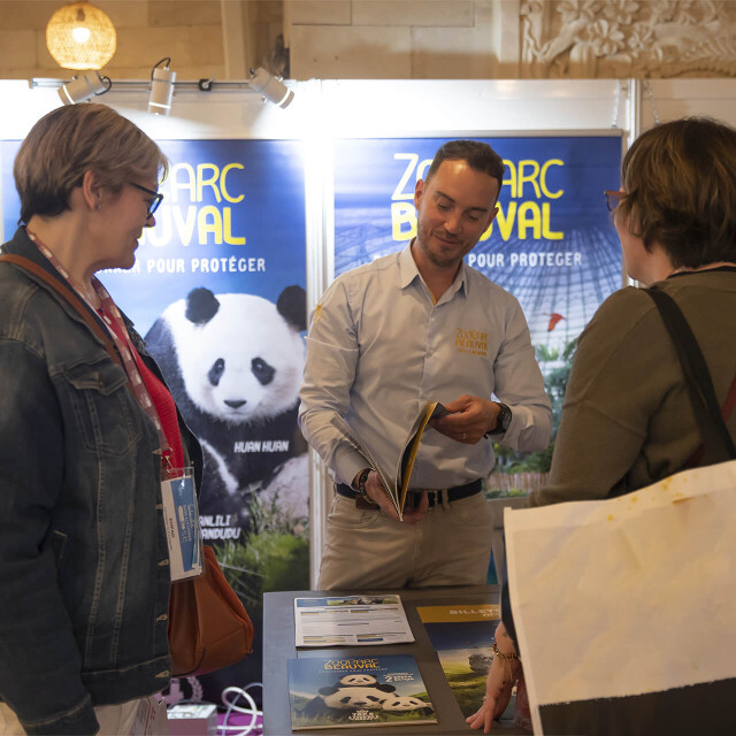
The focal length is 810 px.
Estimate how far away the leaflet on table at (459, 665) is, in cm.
173.0
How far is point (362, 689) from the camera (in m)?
1.50
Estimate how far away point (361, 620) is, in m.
1.85
